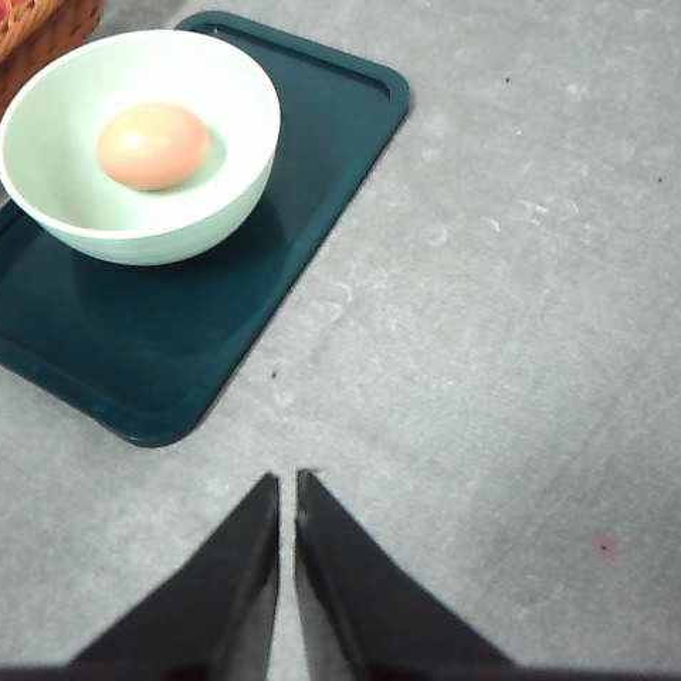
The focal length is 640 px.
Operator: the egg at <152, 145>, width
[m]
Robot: About 0.058 meters.
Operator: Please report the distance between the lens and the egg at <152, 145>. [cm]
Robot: About 32.9 centimeters.
